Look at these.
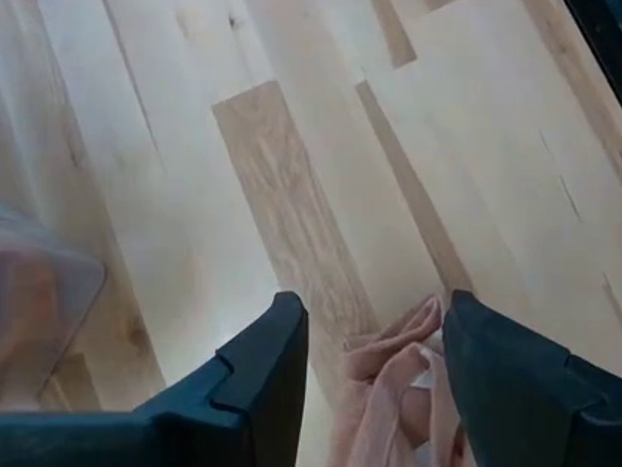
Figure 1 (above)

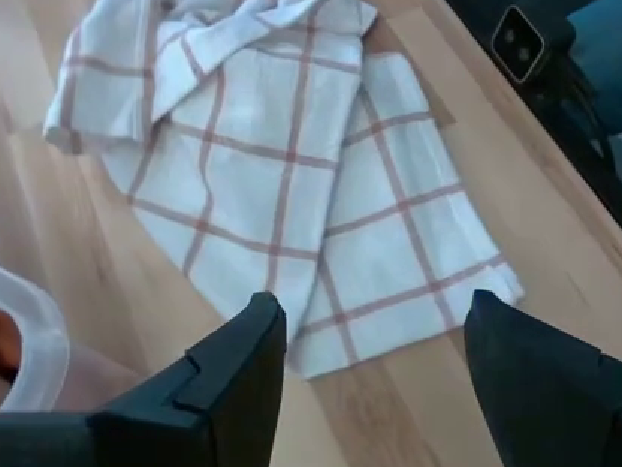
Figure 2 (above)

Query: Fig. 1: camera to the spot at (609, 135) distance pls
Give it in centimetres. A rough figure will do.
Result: 28
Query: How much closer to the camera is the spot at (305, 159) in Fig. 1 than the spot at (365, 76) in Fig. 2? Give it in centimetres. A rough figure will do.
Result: 7
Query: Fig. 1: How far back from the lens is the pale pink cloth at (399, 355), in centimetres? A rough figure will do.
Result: 24
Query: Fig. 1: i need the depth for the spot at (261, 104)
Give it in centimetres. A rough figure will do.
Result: 32
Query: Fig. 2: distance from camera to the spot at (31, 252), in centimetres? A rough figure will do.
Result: 34
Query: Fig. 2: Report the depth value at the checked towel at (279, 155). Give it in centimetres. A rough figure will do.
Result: 36
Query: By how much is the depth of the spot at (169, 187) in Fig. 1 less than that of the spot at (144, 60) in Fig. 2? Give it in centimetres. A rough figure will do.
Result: 7
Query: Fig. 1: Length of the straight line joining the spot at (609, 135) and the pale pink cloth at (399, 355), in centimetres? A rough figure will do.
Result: 19
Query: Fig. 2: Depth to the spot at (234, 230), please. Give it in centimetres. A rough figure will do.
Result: 34
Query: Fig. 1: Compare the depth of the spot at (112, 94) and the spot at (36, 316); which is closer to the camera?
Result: spot at (36, 316)
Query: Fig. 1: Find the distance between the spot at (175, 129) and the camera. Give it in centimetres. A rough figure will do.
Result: 32
